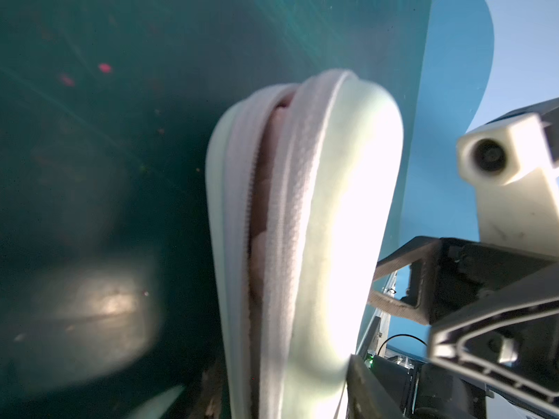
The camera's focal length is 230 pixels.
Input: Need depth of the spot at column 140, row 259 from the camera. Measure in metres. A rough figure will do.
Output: Approx. 0.06 m
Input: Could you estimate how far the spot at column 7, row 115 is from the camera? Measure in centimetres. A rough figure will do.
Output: Approx. 4 cm
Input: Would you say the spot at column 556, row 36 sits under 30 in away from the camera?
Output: Yes
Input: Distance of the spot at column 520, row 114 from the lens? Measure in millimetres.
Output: Approx. 139 mm
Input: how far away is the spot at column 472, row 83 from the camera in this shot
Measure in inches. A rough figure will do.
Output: Approx. 16 in
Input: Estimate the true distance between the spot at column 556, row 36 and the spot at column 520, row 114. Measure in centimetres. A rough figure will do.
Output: Approx. 37 cm
